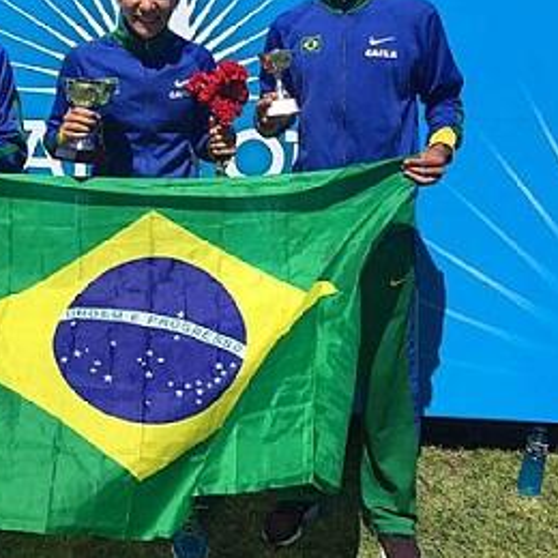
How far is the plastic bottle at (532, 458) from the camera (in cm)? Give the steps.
Edges: (540, 426), (527, 497)
Actual size ~ 30.5 cm
Size in pixels = sqrt((540 - 527)**2 + (497 - 426)**2) = 72 px
Focal length ~ 1050 px
Distance = focal length * actual size / size in pixels = 1050 * 30.5 / 72 = 444.8 cm
